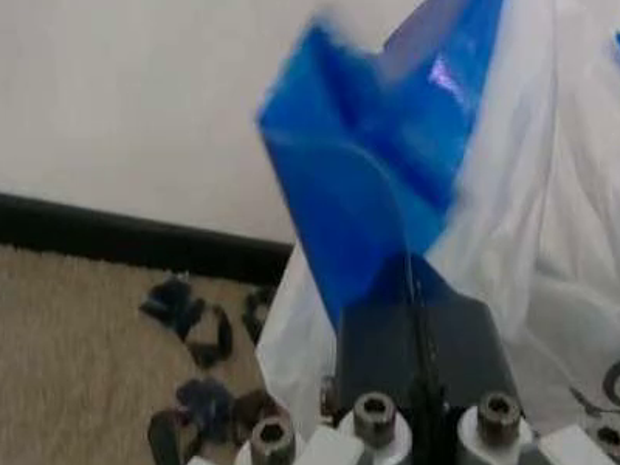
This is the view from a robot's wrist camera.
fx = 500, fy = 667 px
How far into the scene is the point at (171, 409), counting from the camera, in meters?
0.493 m.
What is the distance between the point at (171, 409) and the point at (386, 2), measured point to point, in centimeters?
35.2 cm.
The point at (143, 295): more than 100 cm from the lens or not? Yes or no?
No.
